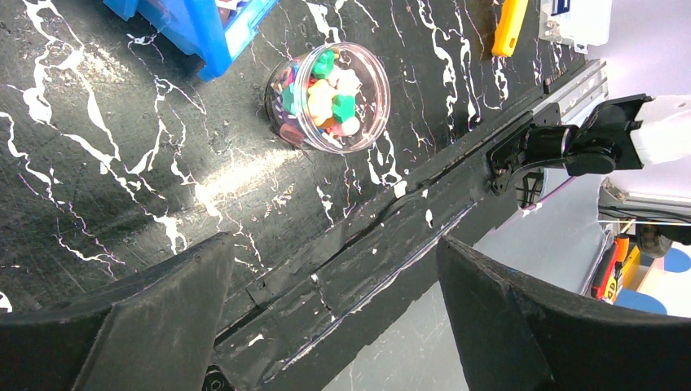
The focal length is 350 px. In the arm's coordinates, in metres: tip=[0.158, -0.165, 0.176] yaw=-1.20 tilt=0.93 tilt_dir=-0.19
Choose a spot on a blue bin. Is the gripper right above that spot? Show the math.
Blue bin: pixel (214, 49)
Where the gripper would land: (216, 199)
Gap right in the image: about -0.020 m
Gap up in the image: about 0.094 m
Image right, in the arm's axes = (cos(yaw), sin(yaw)) = (cos(-1.20), sin(-1.20)) = (0.362, -0.932)
Image up, in the arm's axes = (-sin(yaw), cos(yaw)) = (0.932, 0.362)
Move = gap right * image right + gap up * image up = -0.020 * (0.362, -0.932) + 0.094 * (0.932, 0.362) = (0.080, 0.053) m
Target = tip + move = (0.158, -0.165) + (0.080, 0.053) = (0.238, -0.112) m
Distance to move = sqrt(0.080^2 + 0.053^2) = 0.096 m
Lined up (within 0.02 m)? 0.096 >= 0.02, so no
